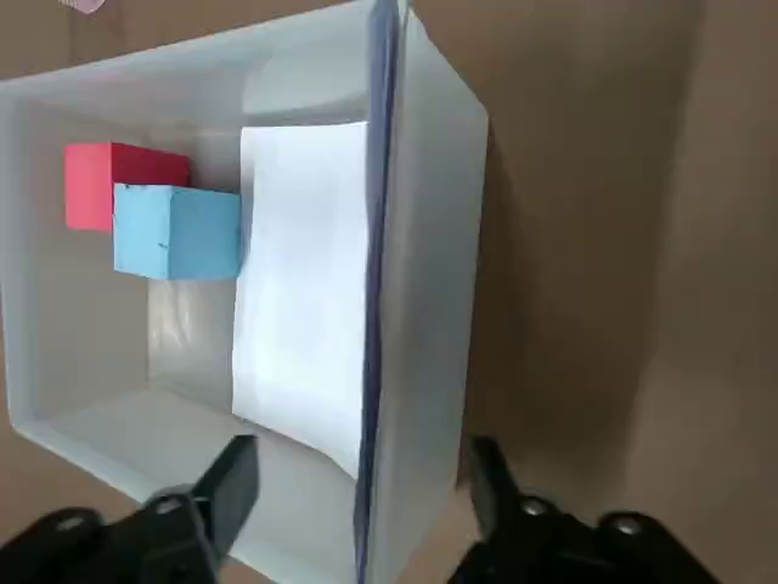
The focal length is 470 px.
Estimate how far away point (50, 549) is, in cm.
8.8
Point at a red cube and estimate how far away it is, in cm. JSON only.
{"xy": [99, 164], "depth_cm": 32.3}
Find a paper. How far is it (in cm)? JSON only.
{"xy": [298, 352], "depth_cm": 32.4}
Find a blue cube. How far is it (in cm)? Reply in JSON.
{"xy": [174, 231], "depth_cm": 29.7}
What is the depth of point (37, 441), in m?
0.324
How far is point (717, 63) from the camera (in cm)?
19.6
